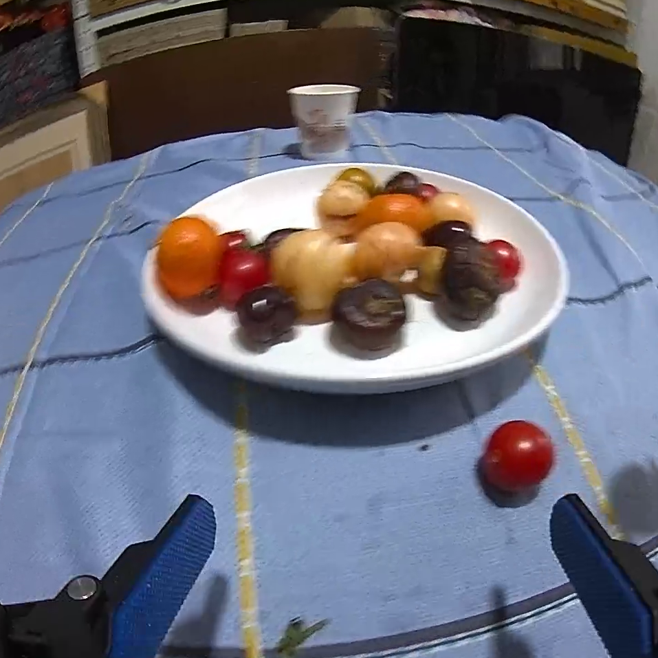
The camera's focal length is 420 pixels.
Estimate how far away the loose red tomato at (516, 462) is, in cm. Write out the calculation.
Actual span ≈ 2.9 cm
Edges: (506, 491), (530, 423)
Span in pixels = √((530 − 506)² + (491 − 423)²) = 72 px
Distance from the camera = focal length × actual span ÷ span in pixels = 420 × 2.9 ÷ 72 = 16.9 cm
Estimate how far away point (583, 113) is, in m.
1.165
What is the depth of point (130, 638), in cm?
6.0
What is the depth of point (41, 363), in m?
0.206
